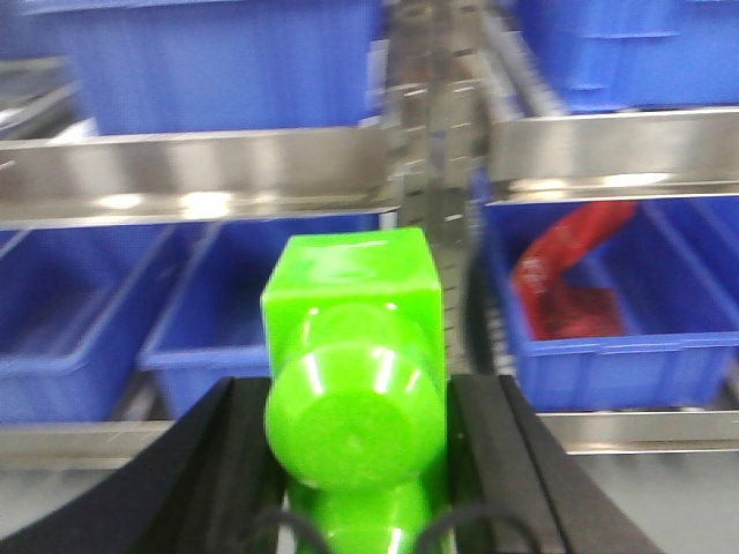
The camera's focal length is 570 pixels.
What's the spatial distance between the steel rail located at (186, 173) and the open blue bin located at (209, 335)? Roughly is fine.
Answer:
0.38 meters
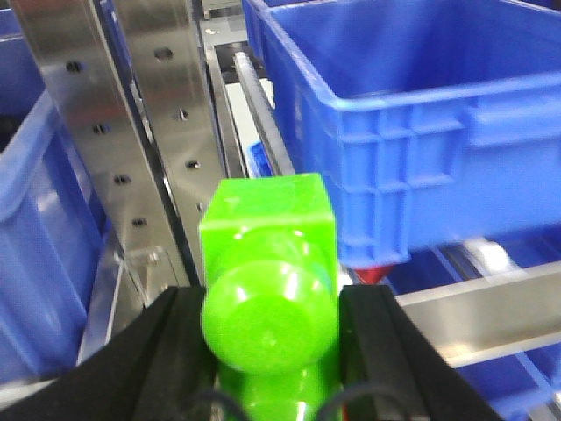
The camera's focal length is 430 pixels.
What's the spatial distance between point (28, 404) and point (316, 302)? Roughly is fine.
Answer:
0.05 meters
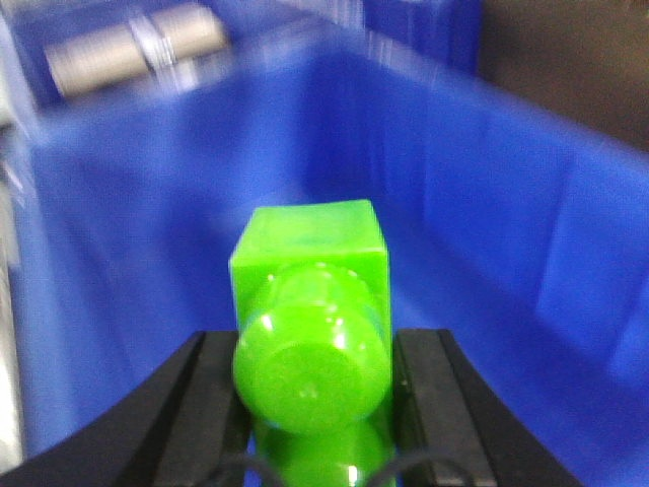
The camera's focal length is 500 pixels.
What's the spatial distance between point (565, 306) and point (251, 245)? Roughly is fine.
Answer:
0.32 meters
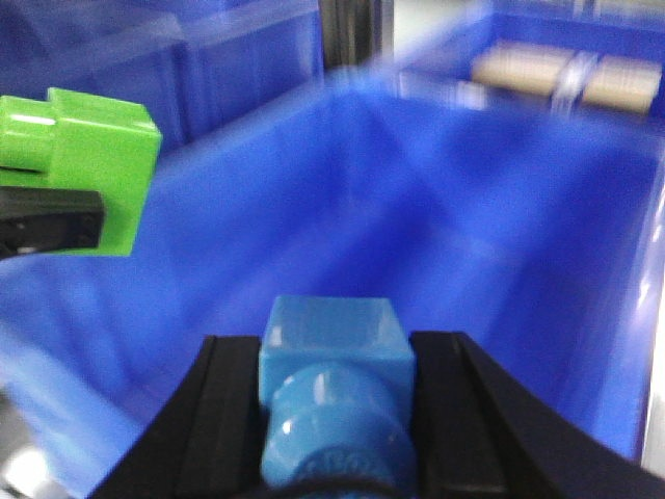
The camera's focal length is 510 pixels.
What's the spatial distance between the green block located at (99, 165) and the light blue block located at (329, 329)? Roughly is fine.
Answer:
0.16 meters
